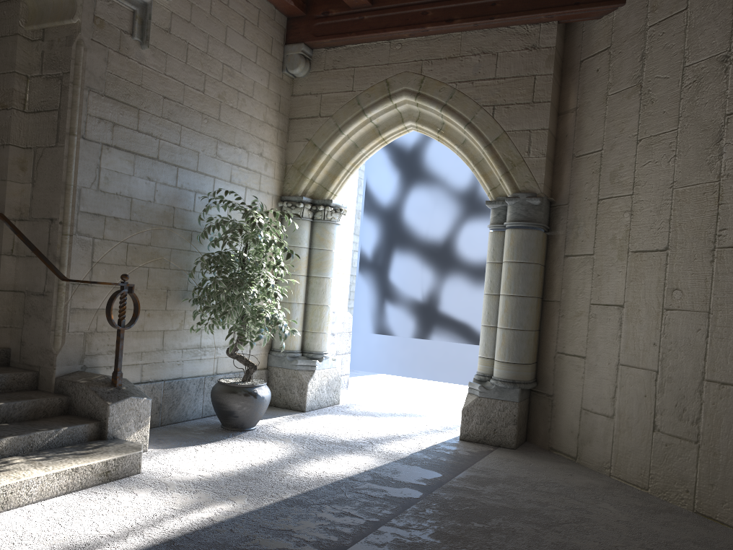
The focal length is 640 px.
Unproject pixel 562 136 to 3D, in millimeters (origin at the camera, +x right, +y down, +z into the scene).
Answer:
(1397, -988, 4611)

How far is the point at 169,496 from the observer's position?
2.82 metres

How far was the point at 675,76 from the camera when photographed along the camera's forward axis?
365cm

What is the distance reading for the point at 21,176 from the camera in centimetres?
367

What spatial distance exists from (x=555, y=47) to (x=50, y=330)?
3.68 meters

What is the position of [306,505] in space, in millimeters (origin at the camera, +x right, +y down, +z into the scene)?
(-273, 1045, 2851)

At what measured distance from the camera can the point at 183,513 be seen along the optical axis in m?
2.63

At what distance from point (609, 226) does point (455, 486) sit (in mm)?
1912

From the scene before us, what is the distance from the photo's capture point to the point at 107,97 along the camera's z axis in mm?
3706

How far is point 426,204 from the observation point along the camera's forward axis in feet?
22.3

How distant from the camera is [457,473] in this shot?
11.9ft

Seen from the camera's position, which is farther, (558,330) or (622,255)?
(558,330)

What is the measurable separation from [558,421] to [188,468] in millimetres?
2466

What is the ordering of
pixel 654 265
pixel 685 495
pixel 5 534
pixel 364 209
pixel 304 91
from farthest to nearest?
1. pixel 364 209
2. pixel 304 91
3. pixel 654 265
4. pixel 685 495
5. pixel 5 534

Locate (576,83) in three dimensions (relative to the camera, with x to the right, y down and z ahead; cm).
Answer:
(146, -133, 452)

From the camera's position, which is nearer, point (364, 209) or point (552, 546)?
point (552, 546)

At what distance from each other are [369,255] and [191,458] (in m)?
3.90

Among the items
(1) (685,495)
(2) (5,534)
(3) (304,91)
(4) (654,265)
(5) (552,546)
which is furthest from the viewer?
(3) (304,91)

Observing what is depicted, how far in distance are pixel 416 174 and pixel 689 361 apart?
3.99 m

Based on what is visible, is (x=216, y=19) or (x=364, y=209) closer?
(x=216, y=19)

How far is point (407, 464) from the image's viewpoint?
3.72m

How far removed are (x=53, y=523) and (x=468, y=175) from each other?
16.9ft

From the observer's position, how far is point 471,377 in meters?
10.8
